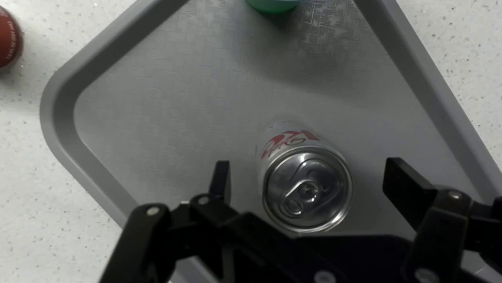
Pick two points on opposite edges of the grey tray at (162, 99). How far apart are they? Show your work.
True size ~ 36.7 cm
Edges: (40, 119), (467, 119)
Size in the image = 467 - 40 = 427 px
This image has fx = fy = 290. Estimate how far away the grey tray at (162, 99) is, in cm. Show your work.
Distance from the camera = focal length * true size / size in the image = 290 * 36.7 / 427 = 24.9 cm
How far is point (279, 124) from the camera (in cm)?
25.6
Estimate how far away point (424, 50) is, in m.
0.24
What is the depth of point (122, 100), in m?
0.26
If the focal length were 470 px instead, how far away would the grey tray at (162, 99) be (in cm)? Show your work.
Distance from the camera = focal length * true size / size in the image = 470 * 36.7 / 427 = 40.4 cm
